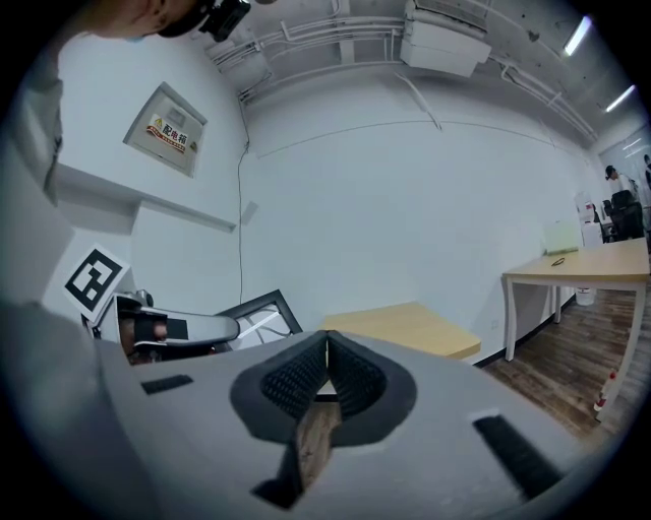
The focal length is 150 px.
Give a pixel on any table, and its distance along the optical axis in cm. (x=404, y=328), 56.2 centimeters
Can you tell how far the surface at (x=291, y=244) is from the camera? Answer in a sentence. Along the camera's viewing axis, the surface at (x=291, y=244) is 106.1 centimeters out.
